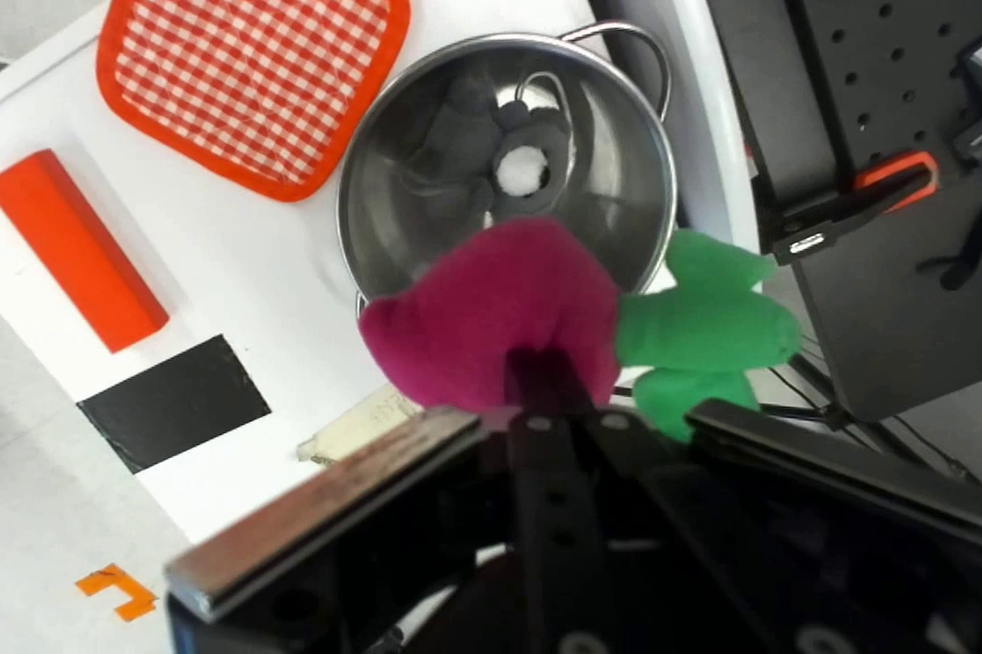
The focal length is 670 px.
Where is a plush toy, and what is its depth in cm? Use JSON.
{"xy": [481, 303], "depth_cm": 16.3}
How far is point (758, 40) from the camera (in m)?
0.387
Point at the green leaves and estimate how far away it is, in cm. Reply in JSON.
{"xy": [705, 328], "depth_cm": 16.4}
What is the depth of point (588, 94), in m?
0.259
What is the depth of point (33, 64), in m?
0.281
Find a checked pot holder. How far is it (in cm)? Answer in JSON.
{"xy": [260, 87], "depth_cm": 28.2}
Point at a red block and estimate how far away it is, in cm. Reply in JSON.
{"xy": [77, 253], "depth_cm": 29.9}
